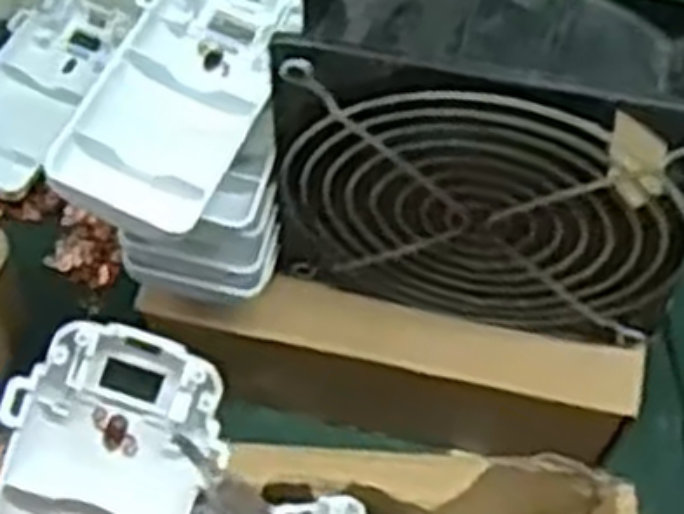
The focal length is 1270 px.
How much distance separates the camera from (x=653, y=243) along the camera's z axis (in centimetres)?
36.0

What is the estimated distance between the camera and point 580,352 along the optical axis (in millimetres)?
418

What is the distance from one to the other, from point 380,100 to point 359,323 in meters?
0.105

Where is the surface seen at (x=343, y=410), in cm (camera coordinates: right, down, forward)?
(0.0, 5.5, 45.7)

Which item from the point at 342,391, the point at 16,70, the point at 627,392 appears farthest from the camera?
the point at 16,70

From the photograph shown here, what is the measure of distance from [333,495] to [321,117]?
10.9cm

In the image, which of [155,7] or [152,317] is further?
[152,317]

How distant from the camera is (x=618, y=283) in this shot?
1.242 ft

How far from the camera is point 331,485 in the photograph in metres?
0.371

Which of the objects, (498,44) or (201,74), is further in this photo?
(201,74)

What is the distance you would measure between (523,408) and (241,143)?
0.482 feet

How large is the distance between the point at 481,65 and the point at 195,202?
0.277ft

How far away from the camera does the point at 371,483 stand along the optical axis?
372 millimetres

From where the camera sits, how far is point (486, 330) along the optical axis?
421 millimetres

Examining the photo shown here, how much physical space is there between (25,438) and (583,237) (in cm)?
16.5

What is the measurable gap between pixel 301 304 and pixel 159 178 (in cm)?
8.8

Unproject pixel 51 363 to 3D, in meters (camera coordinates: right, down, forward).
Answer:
(-0.067, 0.025, 0.289)

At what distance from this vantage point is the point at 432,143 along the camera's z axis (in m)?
0.347

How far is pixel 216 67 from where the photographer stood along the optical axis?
0.383 metres

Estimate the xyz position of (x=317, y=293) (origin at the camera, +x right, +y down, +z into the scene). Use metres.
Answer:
(-0.008, 0.012, 0.421)

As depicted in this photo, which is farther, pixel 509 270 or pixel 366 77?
pixel 509 270

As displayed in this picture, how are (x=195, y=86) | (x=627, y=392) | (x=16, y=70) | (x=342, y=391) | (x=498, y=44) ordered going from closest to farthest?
(x=498, y=44)
(x=195, y=86)
(x=627, y=392)
(x=342, y=391)
(x=16, y=70)

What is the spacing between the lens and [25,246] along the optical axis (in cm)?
47.6
